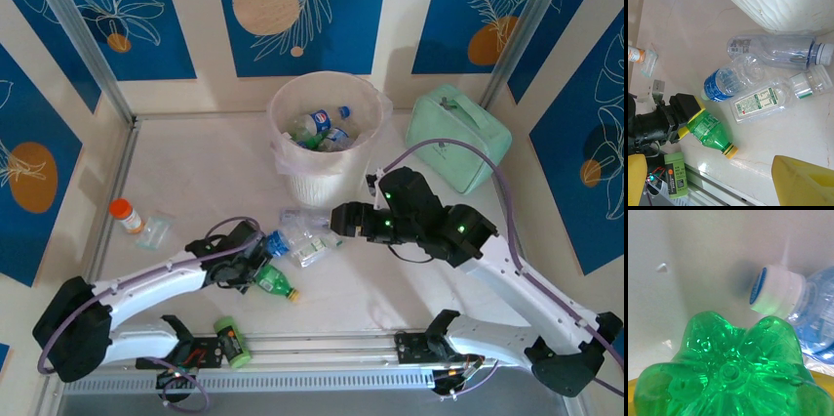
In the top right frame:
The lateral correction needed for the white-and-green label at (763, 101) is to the right.
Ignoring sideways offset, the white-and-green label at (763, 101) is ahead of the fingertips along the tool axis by 18.5cm.
